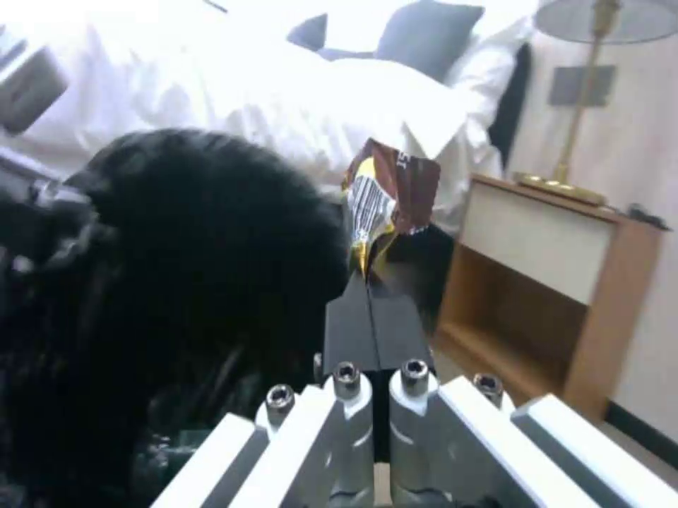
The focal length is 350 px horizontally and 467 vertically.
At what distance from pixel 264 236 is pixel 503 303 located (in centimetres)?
114.1

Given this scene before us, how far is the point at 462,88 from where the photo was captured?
1.184m

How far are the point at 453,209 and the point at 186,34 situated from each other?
2.491ft

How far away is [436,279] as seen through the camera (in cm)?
121.9

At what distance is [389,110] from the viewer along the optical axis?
865mm

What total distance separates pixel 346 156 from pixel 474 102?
0.620 meters

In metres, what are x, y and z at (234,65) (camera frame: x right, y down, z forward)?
(-0.193, -0.255, 0.641)

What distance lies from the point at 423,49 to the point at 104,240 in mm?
1111

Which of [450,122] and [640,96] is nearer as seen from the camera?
[450,122]

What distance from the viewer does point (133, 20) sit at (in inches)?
21.52

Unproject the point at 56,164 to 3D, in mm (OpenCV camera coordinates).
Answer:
(-427, -95, 521)

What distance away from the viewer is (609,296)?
80.9cm

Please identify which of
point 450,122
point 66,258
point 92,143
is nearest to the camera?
point 66,258

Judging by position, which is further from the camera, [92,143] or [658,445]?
[658,445]

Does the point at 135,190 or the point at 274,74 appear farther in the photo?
the point at 274,74

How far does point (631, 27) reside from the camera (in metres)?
0.873

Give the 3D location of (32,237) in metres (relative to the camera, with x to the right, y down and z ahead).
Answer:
(-0.203, -0.006, 0.228)

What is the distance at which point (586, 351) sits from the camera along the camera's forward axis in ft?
2.670

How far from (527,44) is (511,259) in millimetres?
657

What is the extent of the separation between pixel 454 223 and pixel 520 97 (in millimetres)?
491

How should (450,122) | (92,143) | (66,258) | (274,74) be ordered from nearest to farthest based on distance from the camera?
(66,258)
(92,143)
(274,74)
(450,122)

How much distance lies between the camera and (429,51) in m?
1.148

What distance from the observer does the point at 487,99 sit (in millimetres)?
1190
